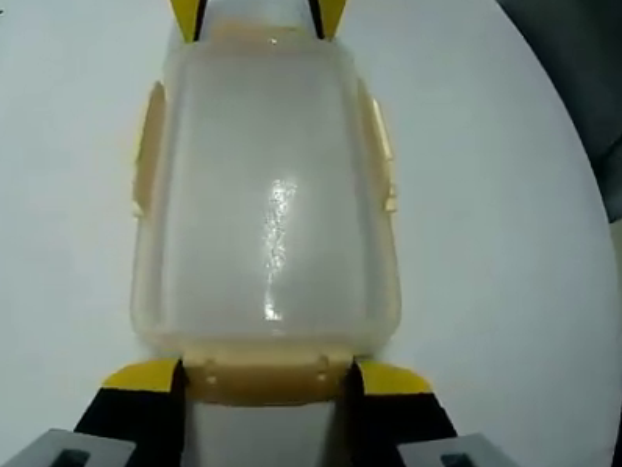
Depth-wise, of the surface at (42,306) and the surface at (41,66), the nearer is the surface at (42,306).
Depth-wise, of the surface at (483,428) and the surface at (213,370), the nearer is the surface at (213,370).
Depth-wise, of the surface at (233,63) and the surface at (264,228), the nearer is the surface at (264,228).
